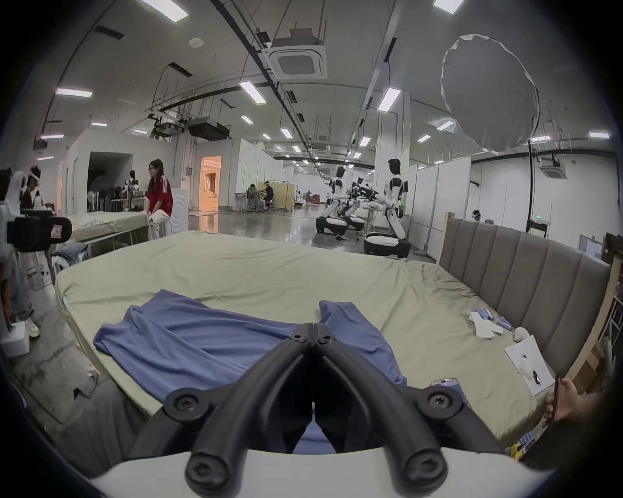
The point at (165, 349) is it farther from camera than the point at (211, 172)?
nope

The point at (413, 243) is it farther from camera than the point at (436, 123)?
nope

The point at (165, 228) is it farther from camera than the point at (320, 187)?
nope

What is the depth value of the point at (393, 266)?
0.99 meters

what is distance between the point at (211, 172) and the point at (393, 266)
8.50 meters

